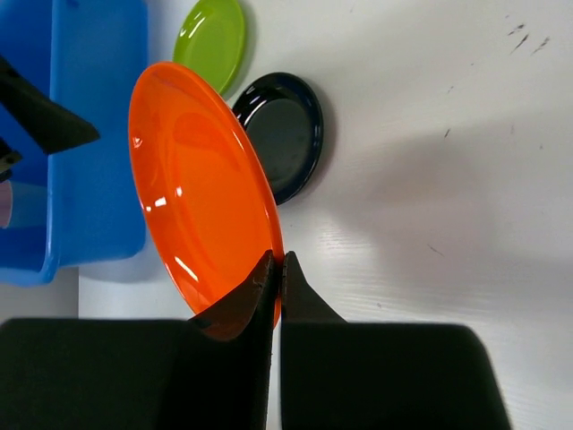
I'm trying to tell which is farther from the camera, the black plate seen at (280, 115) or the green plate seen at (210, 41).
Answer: The green plate.
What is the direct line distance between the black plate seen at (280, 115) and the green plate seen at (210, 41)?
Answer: Around 0.180 m, point to point.
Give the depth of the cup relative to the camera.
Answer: I'd say 0.614 m.
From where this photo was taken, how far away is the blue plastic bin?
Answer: The camera is 0.498 m from the blue plastic bin.
